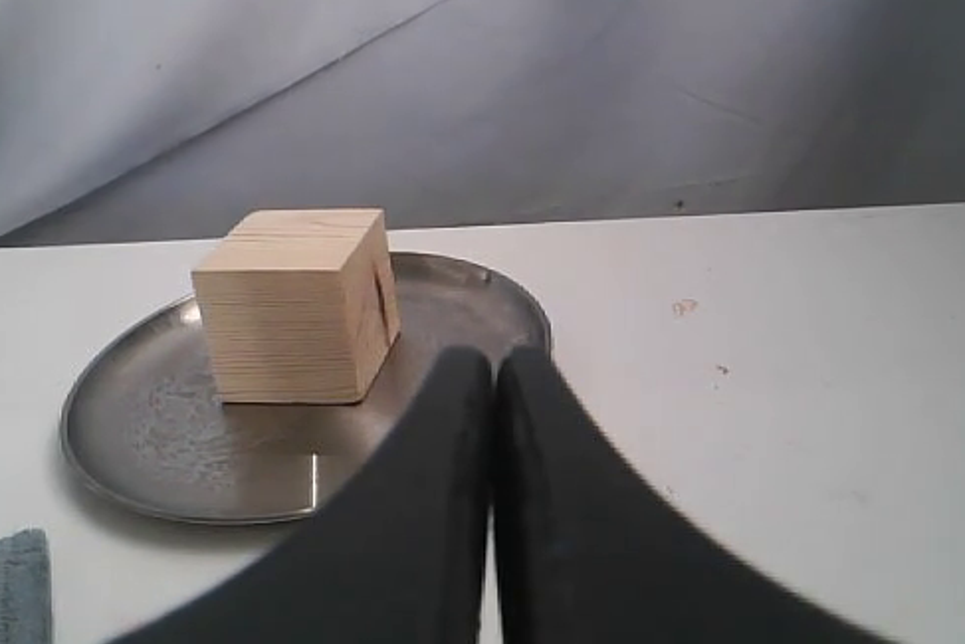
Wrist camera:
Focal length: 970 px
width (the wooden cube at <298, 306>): 112 mm
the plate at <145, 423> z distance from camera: 512 mm
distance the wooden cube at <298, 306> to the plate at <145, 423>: 106 mm
